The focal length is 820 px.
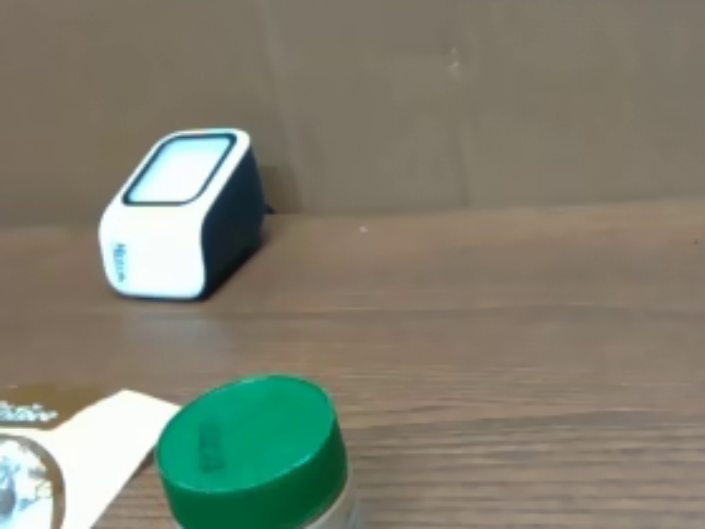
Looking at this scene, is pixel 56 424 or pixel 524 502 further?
pixel 56 424

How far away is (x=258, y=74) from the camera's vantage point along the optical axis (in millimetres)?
659

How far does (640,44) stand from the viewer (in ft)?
1.814

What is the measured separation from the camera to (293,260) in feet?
2.027

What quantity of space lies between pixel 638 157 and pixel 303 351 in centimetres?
28.7

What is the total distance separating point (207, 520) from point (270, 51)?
0.449 metres

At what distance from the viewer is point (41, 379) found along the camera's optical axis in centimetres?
52.6

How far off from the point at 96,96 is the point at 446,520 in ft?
1.721

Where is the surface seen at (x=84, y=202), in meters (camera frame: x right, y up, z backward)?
(-0.255, 0.059, -0.785)

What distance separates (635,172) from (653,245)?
8.4 centimetres

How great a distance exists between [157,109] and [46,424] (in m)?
0.359

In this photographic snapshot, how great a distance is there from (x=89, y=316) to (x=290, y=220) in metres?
0.184

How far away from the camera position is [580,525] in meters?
0.334

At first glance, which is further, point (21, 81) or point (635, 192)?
point (21, 81)

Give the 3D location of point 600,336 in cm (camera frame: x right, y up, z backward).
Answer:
(13.8, -4.0, -45.2)

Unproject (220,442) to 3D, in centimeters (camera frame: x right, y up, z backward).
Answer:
(-4.6, -6.2, -29.0)

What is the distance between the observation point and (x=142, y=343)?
546 millimetres

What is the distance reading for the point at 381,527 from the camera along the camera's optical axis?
1.166 feet

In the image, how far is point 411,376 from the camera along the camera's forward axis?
0.454 metres

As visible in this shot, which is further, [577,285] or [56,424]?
[577,285]

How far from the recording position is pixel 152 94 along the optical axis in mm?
702

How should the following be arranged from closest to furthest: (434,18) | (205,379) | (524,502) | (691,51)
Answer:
(524,502) < (205,379) < (691,51) < (434,18)

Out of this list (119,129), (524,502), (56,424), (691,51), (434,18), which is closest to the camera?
(524,502)
